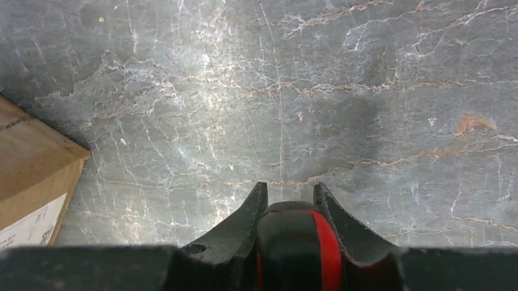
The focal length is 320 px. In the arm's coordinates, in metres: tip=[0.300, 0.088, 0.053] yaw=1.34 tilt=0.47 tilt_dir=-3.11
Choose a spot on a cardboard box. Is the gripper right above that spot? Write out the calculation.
Cardboard box: at (35, 160)
Going straight down, the gripper lands at: (303, 148)
Error right in the picture: about -0.154 m
Error up in the picture: about -0.003 m
Picture right, in the arm's axes = (cos(yaw), sin(yaw)) = (cos(1.34), sin(1.34)) = (0.229, 0.973)
Picture up, in the arm's axes = (-sin(yaw), cos(yaw)) = (-0.973, 0.229)
Move = error right * picture right + error up * picture up = -0.154 * (0.229, 0.973) + (-0.003) * (-0.973, 0.229) = (-0.032, -0.151) m
New position = tip + move = (0.300, 0.088) + (-0.032, -0.151) = (0.268, -0.063) m
Distance to move = sqrt((-0.032)^2 + (-0.151)^2) = 0.154 m
Lined up (within 0.02 m)? 0.154 >= 0.02, so no
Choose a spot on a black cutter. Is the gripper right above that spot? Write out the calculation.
Black cutter: at (290, 267)
Going straight down, the gripper lands at: (303, 148)
Error right in the picture: about 0.009 m (measured parallel to the ground, though from here the point appears left of the landing spot)
Error up in the picture: about 0.020 m (measured parallel to the ground, though from here the point appears below the landing spot)
Picture right, in the arm's axes = (cos(yaw), sin(yaw)) = (cos(1.34), sin(1.34)) = (0.229, 0.973)
Picture up, in the arm's axes = (-sin(yaw), cos(yaw)) = (-0.973, 0.229)
Move = error right * picture right + error up * picture up = 0.009 * (0.229, 0.973) + 0.020 * (-0.973, 0.229) = (-0.017, 0.013) m
New position = tip + move = (0.300, 0.088) + (-0.017, 0.013) = (0.283, 0.101) m
Distance to move = sqrt((-0.017)^2 + 0.013^2) = 0.021 m
Lined up (within 0.02 m)? 0.021 >= 0.02, so no
